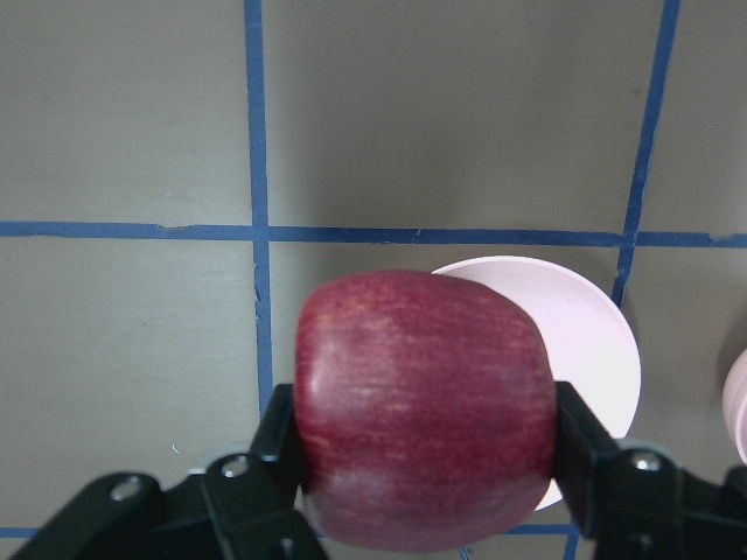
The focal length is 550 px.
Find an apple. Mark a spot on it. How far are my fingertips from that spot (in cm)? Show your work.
Where the fingertips would meet: at (422, 410), depth: about 15.9 cm
Apple: at (424, 391), depth: about 12.5 cm
Forward = object depth - fingertip depth = 12.5 - 15.9 = -3.4 cm
Right of the fingertips: about -0.2 cm
Down from the fingertips: about -1.3 cm
Straight-line distance = sqrt(forward^2 + right^2 + down^2) = sqrt((-3.4)^2 + (-0.2)^2 + (-1.3)^2) = 3.6 cm
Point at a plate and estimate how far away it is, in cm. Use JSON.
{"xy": [587, 335], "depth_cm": 37.0}
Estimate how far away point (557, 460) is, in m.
0.14
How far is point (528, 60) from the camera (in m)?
0.32
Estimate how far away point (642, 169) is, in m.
0.35
